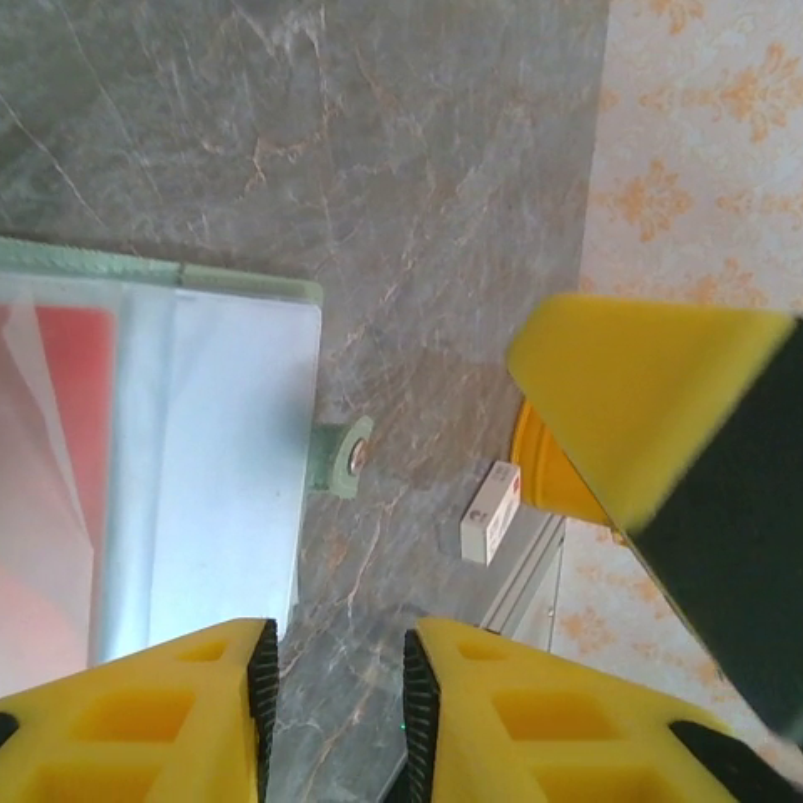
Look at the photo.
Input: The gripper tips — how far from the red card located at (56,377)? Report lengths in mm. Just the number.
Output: 72
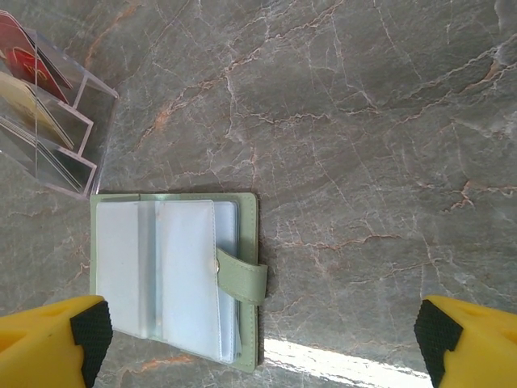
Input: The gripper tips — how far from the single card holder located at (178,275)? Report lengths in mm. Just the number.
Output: 123
